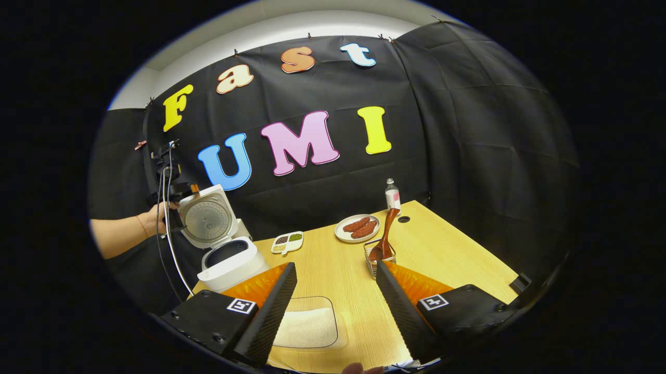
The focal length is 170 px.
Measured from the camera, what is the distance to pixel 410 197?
40.95 inches

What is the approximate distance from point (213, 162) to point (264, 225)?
0.51 metres

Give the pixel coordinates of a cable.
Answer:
(171,246)

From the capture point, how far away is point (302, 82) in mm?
719

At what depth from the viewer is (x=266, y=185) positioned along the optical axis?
83.7 centimetres

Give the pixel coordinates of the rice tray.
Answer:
(307, 327)

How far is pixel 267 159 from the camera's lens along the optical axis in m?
0.80

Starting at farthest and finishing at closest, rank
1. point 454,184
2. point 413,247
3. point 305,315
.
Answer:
point 454,184
point 413,247
point 305,315

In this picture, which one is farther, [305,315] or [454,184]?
[454,184]

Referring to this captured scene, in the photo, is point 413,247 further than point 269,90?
No

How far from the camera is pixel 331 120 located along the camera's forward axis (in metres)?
0.82

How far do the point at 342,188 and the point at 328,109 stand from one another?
501 millimetres

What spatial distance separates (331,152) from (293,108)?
1.133 feet

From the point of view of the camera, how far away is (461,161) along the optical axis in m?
0.77

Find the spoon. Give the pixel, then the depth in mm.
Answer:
[385, 236], 436 mm

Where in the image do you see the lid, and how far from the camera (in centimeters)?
(207, 221), 49.8 centimeters

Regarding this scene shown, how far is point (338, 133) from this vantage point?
84.3 cm

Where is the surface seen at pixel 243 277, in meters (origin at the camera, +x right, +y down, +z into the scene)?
(-0.241, 0.258, 0.338)

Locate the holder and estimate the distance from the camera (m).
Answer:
(379, 257), 0.414 m

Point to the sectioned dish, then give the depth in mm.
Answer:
(287,241), 737 mm

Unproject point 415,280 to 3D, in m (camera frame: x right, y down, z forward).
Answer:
(0.058, 0.073, 0.093)

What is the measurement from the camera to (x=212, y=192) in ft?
1.63

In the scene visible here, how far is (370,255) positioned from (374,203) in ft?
1.92
